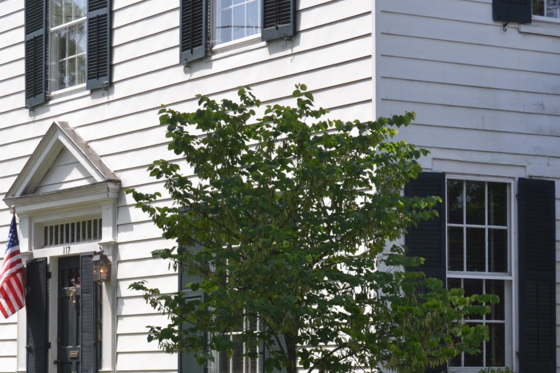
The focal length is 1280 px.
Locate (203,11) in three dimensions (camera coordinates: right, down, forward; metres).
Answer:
(-0.92, -2.11, 15.56)

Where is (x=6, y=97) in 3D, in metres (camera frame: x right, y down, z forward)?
(-4.09, -1.33, 19.26)

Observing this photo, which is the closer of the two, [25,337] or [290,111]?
[290,111]

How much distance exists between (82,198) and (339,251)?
6739mm

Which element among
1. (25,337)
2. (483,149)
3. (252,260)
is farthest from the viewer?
(25,337)

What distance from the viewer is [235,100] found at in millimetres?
15011

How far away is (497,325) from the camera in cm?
1374

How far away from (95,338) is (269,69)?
4.62m

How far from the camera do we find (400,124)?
11.0 meters

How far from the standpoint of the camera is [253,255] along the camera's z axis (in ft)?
33.4

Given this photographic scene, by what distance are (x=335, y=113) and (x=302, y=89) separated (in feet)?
7.87

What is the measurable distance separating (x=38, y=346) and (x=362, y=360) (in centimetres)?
820

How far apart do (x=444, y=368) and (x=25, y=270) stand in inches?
293

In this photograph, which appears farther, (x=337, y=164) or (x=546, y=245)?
(x=546, y=245)

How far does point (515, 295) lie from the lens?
13.7 meters

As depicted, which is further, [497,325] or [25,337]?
[25,337]

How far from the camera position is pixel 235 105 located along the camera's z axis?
35.4 ft

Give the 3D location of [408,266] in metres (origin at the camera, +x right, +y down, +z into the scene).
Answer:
(1.20, 0.75, 11.90)

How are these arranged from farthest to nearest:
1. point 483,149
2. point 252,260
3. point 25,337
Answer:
point 25,337
point 483,149
point 252,260

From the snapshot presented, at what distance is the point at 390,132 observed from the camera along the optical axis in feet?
36.7

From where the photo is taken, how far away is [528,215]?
45.3ft

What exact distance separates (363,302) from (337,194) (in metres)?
0.96

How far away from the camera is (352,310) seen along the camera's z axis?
10246 mm
